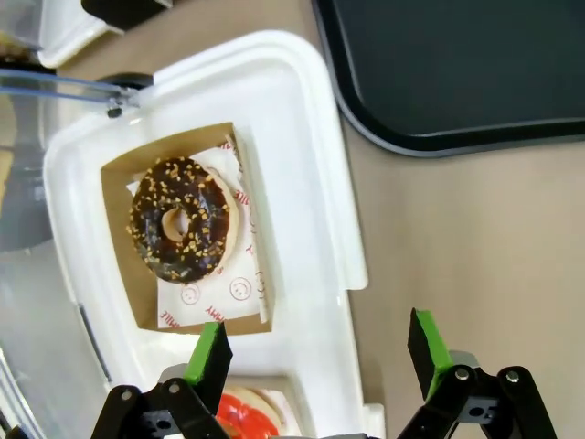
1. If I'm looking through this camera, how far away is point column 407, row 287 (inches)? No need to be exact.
9
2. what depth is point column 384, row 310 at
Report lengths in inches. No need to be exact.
9
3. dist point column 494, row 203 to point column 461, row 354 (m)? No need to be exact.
0.14
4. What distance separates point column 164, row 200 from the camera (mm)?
226
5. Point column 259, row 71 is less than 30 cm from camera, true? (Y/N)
Y.
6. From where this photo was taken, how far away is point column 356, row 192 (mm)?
224
